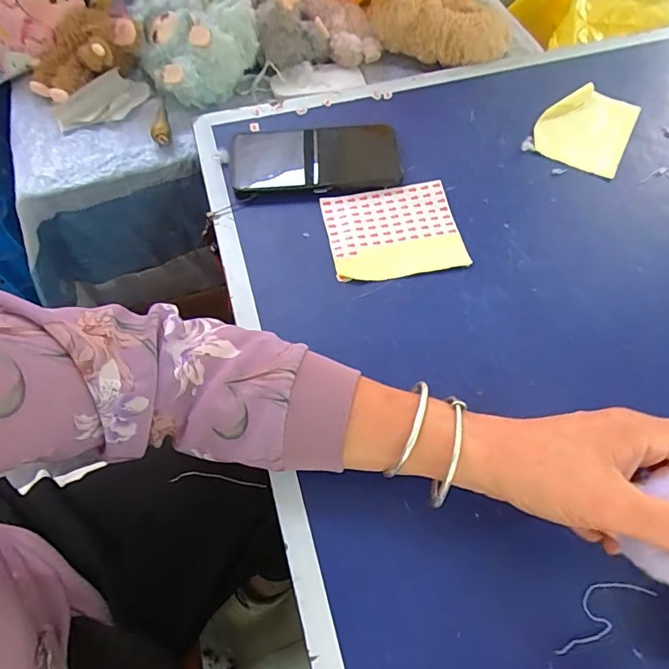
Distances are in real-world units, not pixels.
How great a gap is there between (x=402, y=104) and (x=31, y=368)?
45.1 centimetres

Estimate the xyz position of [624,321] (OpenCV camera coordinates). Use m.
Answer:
(0.250, -0.011, 0.406)

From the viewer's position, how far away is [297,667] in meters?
0.769

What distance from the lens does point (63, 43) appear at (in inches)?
20.23

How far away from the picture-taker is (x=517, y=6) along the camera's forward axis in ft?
3.048

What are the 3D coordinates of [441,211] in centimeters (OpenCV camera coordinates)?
(10.2, -11.7, 45.1)

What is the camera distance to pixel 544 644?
29.2 cm

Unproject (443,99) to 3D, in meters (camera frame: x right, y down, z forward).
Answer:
(0.121, -0.260, 0.521)

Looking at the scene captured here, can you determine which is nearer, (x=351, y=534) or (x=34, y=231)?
(x=351, y=534)

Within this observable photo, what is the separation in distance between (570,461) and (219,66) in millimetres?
506

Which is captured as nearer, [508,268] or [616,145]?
[508,268]

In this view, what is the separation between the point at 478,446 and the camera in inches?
10.57

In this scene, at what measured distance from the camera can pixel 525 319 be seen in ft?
1.339

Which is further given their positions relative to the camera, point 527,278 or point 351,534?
point 527,278

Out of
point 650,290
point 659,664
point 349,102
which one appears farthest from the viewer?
point 349,102

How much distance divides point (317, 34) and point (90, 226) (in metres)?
0.346

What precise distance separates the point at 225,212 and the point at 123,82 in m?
0.240

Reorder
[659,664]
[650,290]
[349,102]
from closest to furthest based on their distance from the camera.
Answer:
1. [659,664]
2. [650,290]
3. [349,102]

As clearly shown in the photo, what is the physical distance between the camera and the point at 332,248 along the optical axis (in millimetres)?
430

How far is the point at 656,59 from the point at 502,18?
0.183 meters

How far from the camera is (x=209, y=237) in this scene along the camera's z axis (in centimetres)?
46.5

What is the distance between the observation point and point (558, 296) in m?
0.420

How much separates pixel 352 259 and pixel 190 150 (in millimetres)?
234
